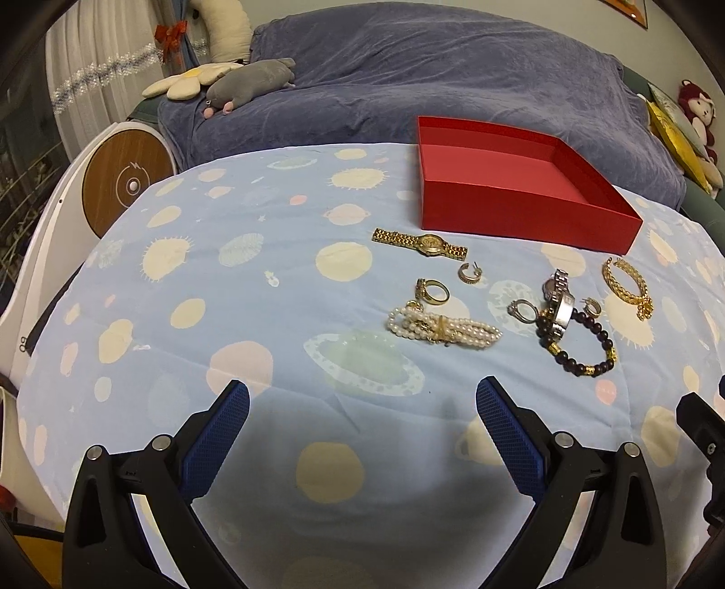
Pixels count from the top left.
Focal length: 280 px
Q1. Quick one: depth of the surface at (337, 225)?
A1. The surface at (337, 225) sits about 248 mm away.

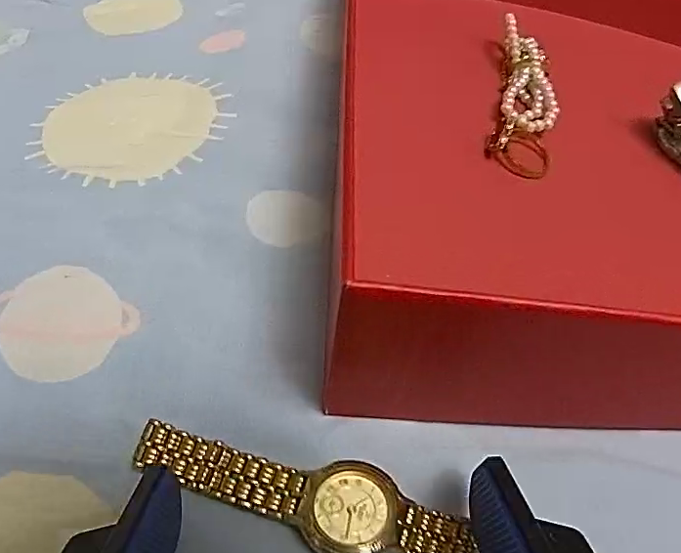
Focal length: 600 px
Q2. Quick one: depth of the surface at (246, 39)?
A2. The surface at (246, 39) sits about 237 mm away.

